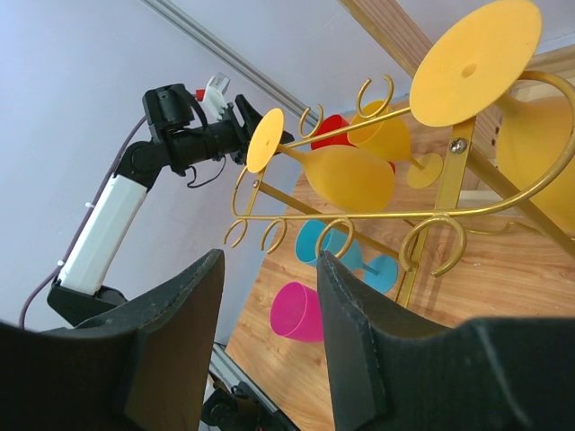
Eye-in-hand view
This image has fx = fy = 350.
Camera-wise, the surface at (212, 338) or the surface at (217, 416), which is closer?

the surface at (212, 338)

Camera-wise, the surface at (75, 64) or the surface at (258, 121), which is closer?

the surface at (258, 121)

Camera-wise, the surface at (358, 176) or the surface at (439, 71), which is closer?

the surface at (439, 71)

What depth does the camera see the surface at (150, 67) at? In inches, please. Round it. Spell it out.

thirty-four inches

Can you estimate how far the surface at (150, 67) is from the surface at (75, 64)? In inches, please. Round it. Spell it out.

six inches

Report the point-to-point distance between the surface at (212, 338) and the surface at (358, 176). In inches, please. Round it. Spell it out.

thirteen inches

